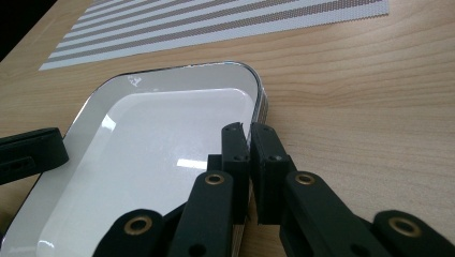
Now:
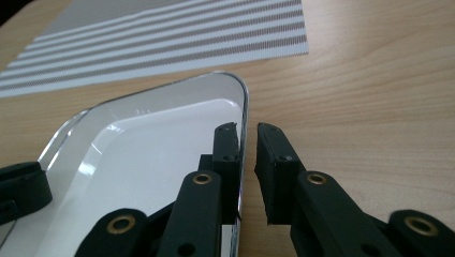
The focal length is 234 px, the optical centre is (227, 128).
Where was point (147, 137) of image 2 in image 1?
[192, 111]
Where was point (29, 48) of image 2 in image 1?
[81, 19]
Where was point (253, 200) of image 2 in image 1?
hidden
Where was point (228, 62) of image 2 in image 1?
[283, 28]
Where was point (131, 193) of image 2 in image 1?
[175, 169]
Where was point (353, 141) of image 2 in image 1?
[452, 128]
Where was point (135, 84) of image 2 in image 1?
[180, 53]
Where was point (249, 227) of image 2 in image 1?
hidden
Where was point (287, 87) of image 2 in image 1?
[357, 57]
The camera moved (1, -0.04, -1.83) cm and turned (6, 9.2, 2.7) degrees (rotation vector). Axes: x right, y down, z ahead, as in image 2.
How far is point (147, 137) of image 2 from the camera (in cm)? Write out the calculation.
Match in image 1: (192, 111)
Lens distortion: small
With the camera's turn undone = (192, 111) rotated by (-6, -9.2, -2.7) degrees = (152, 138)
Disparity in x = 152 − 147 = 5 px, too small to triangulate
Estimated depth ≈ 18.4 cm
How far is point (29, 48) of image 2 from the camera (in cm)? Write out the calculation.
Match in image 1: (81, 19)
Lens distortion: small
With the camera's turn undone = (81, 19) rotated by (-6, -9.2, -2.7) degrees = (26, 44)
Disparity in y = 44 − 48 = -4 px, too small to triangulate
Estimated depth ≈ 39.3 cm
